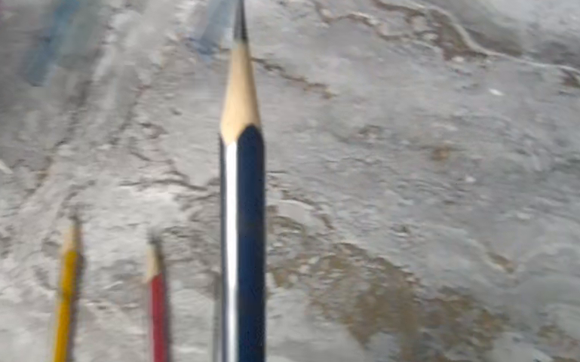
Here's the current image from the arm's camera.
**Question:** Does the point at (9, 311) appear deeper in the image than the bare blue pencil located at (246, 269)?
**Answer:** yep

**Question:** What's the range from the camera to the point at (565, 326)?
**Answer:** 0.15 m

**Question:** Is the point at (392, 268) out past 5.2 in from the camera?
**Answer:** yep

